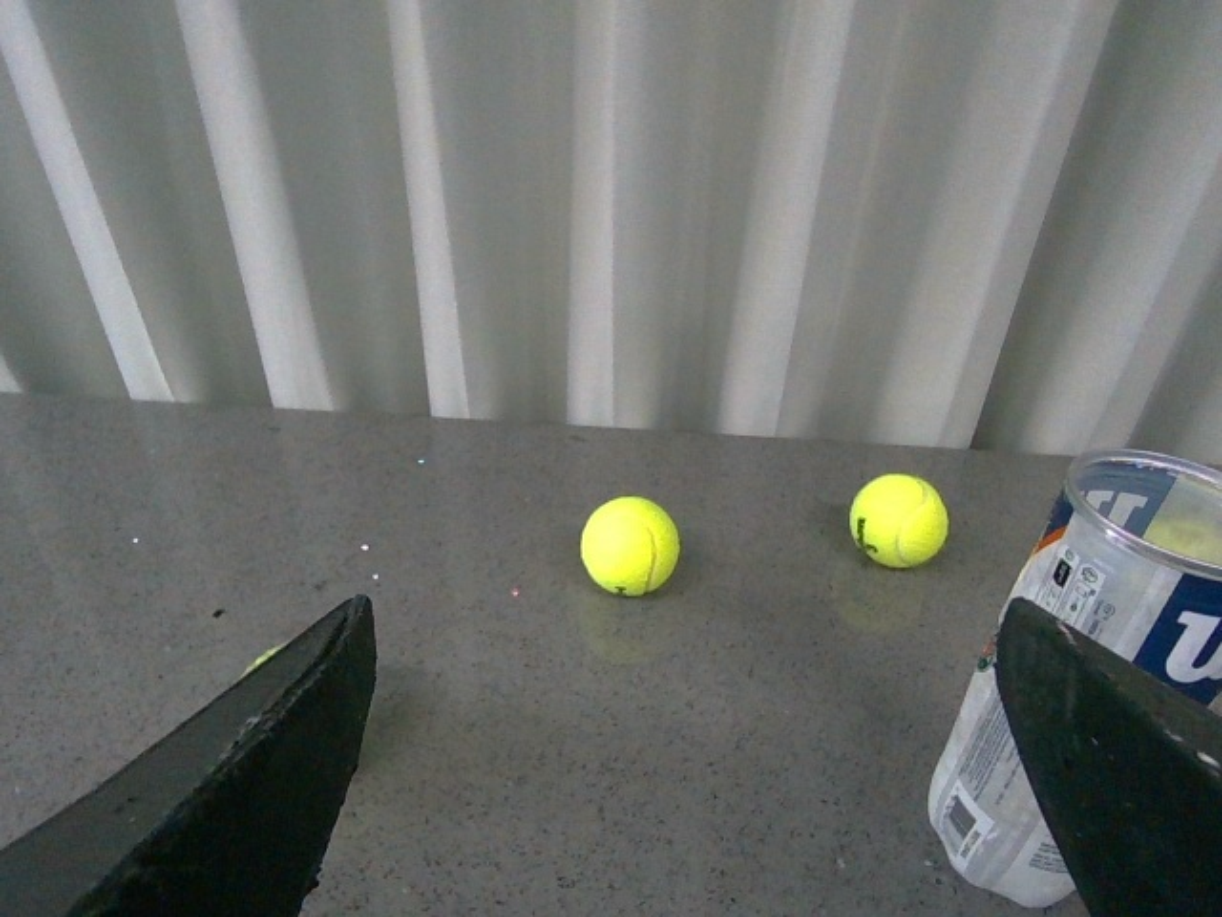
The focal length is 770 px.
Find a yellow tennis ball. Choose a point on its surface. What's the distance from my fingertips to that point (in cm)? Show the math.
Where the fingertips would meet: pixel (677, 630), depth ~ 10.2 cm
Yellow tennis ball: pixel (631, 535), depth ~ 50.9 cm
Forward = object depth - fingertip depth = 50.9 - 10.2 = 40.7 cm
Right of the fingertips ~ 0.5 cm
Down from the fingertips ~ 2.2 cm
Straight-line distance = sqrt(forward**2 + right**2 + down**2) = sqrt(40.7**2 + 0.5**2 + 2.2**2) = 40.8 cm
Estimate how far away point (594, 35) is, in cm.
56.9
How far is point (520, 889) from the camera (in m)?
0.354
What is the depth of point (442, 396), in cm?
73.9
